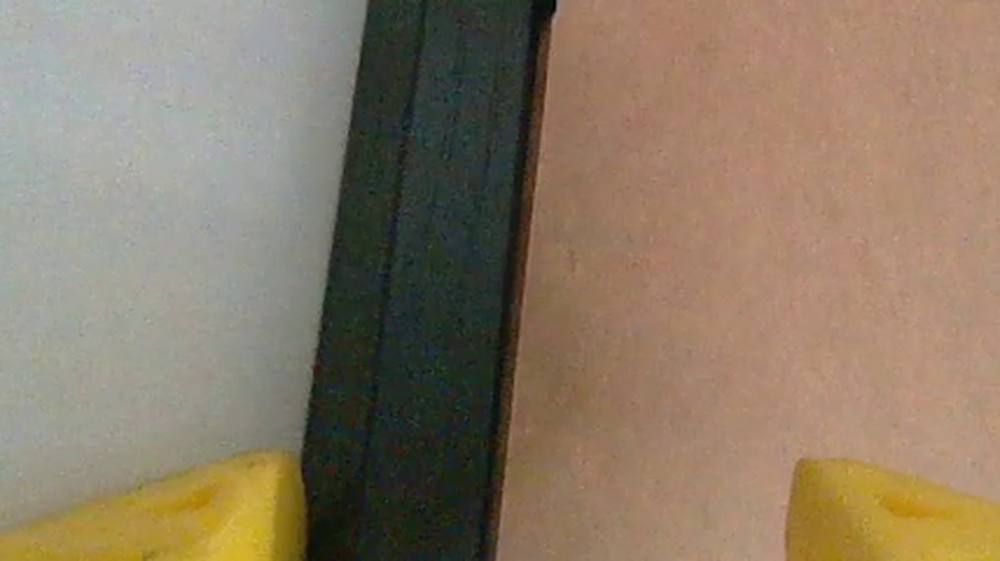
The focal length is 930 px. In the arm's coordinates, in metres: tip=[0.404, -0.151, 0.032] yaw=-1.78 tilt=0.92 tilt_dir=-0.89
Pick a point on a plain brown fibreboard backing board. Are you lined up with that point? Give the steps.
Plain brown fibreboard backing board: pixel (907, 157)
Spot straight below the gripper: (482, 489)
Error right in the picture ≈ 0.102 m
Error up in the picture ≈ 0.051 m
Picture right, in the arm's axes = (cos(yaw), sin(yaw)) = (cos(-1.78), sin(-1.78)) = (-0.208, -0.978)
Picture up, in the arm's axes = (-sin(yaw), cos(yaw)) = (0.978, -0.208)
Move = error right · picture right + error up · picture up = 0.102 · (-0.208, -0.978) + 0.051 · (0.978, -0.208) = (0.029, -0.110) m
Target = tip + move = (0.404, -0.151) + (0.029, -0.110) = (0.433, -0.261) m
Length of the move = √(0.029² + (-0.110)²) = 0.114 m
Lined up (within 0.02 m)? 0.114 ≥ 0.02, so no
